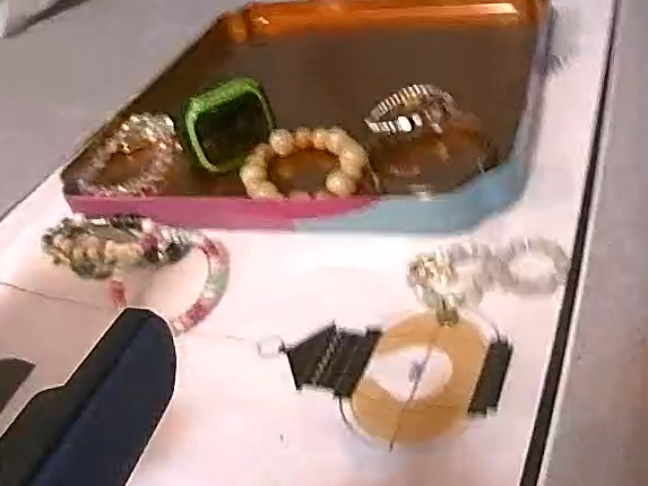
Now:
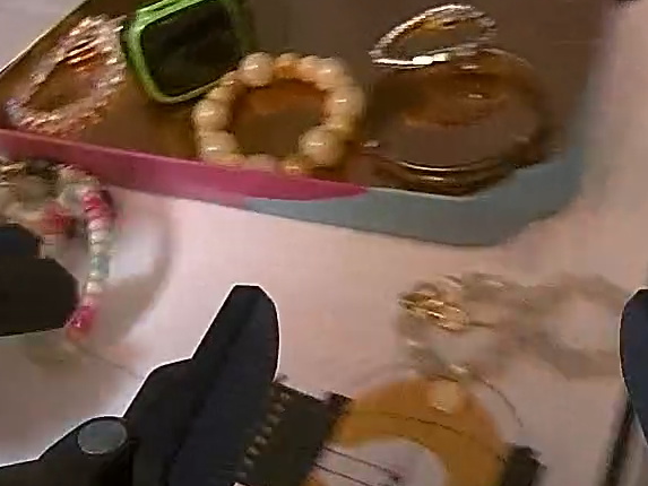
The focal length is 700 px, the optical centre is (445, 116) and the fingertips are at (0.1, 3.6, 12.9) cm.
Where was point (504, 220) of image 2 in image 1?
[473, 213]
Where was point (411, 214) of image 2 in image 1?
[408, 216]
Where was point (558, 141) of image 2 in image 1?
[504, 165]
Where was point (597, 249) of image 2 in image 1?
[538, 222]
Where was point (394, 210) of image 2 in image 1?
[396, 215]
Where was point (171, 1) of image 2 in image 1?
[215, 95]
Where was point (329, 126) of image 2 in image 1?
[343, 171]
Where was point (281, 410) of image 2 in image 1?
[334, 344]
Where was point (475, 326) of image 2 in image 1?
[460, 275]
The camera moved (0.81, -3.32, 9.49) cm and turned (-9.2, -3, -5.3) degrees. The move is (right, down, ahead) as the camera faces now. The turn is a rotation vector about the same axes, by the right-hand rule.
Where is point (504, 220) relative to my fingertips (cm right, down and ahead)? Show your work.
In image 1: (473, 213)
Lens distortion: small
With the camera's turn undone = (473, 213) rotated by (9.2, 3, 5.3) degrees = (506, 104)
Disparity in y = 104 − 220 = -116 px
Pixels from centre = 104 − 116 = -12 px
Depth = (focal length × move down − pixels from centre × move ahead) ÷ disparity = (700 × (-3.32) − (-12) × 9.49) ÷ (-116) = (-2324 − (-113.88)) ÷ (-116) = -2210.12 ÷ (-116) = 19.1 cm
Right of the camera = (x − centre x) × depth ÷ focal length = (504 − 445) × 19.1 ÷ 700 = 1.6 cm
Down from the camera = (y − centre y) × depth ÷ focal length = (220 − 116) × 19.1 ÷ 700 = 2.8 cm
From the fingertips = (right, down, depth) − fingertips = (1.6, 2.8, 19.1) − (0.1, 3.6, 12.9) = (1.5, -0.8, 6.2) cm
Would the fingertips close on that exact spot? no
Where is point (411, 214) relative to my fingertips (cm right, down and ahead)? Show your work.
In image 1: (408, 216)
Lens distortion: small
With the camera's turn undone = (408, 216) rotated by (9.2, 3, 5.3) degrees = (441, 101)
Disparity in y = 101 − 214 = -113 px
Pixels from centre = 101 − 116 = -15 px
Depth = (focal length × move down − pixels from centre × move ahead) ÷ disparity = (700 × (-3.32) − (-15) × 9.49) ÷ (-113) = (-2324 − (-142.35)) ÷ (-113) = -2181.65 ÷ (-113) = 19.3 cm
Right of the camera = (x − centre x) × depth ÷ focal length = (411 − 445) × 19.3 ÷ 700 = -0.9 cm
Down from the camera = (y − centre y) × depth ÷ focal length = (214 − 116) × 19.3 ÷ 700 = 2.7 cm
From the fingertips = (right, down, depth) − fingertips = (-0.9, 2.7, 19.3) − (0.1, 3.6, 12.9) = (-1.0, -0.9, 6.4) cm
Would the fingertips close on that exact spot? no
